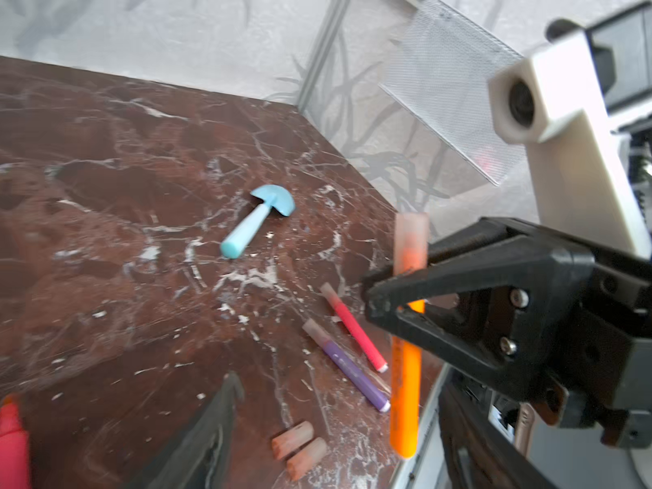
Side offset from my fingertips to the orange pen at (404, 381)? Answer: Right by 3.6 cm.
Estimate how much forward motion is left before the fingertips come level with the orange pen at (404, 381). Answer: Approximately 3.4 cm.
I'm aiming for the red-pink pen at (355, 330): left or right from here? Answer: Right.
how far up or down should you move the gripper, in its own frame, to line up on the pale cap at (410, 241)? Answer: Up by 3.2 cm.
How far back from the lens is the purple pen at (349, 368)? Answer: Approximately 32.9 cm.
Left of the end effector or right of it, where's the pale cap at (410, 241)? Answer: Right.
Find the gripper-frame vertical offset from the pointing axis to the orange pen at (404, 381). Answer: Down by 3.4 cm.
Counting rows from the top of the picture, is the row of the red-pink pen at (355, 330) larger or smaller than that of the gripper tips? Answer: Smaller.
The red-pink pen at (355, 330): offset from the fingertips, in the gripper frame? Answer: Right by 2.9 cm / down by 17.7 cm / forward by 22.1 cm.
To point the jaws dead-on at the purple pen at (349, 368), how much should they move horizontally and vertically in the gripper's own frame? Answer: Right by 1.8 cm / down by 18.5 cm.
